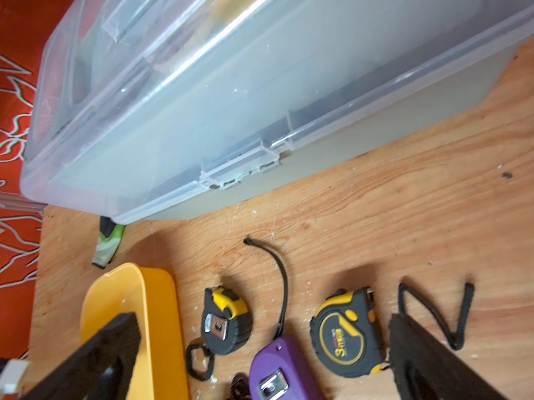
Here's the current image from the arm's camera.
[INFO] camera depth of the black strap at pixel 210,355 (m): 0.335
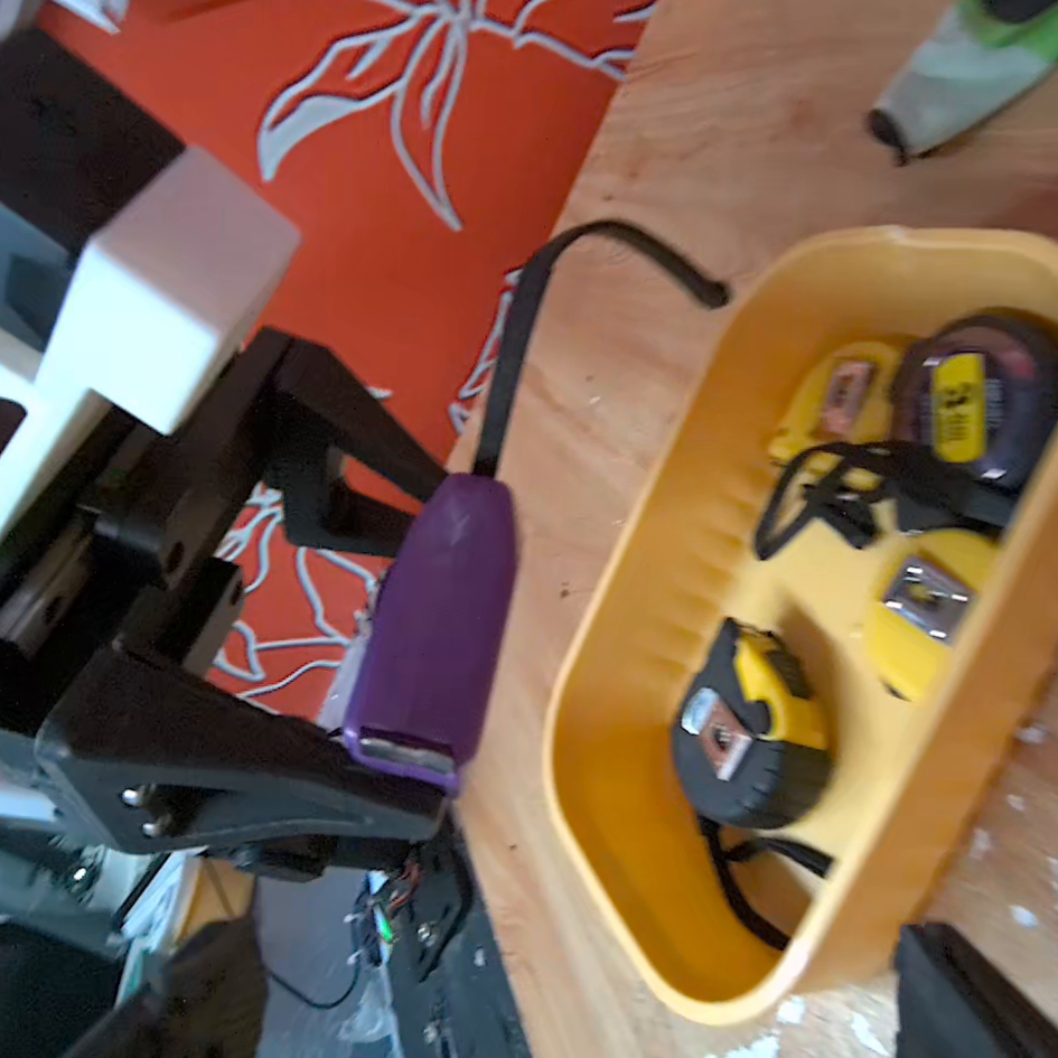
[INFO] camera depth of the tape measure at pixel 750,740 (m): 0.282
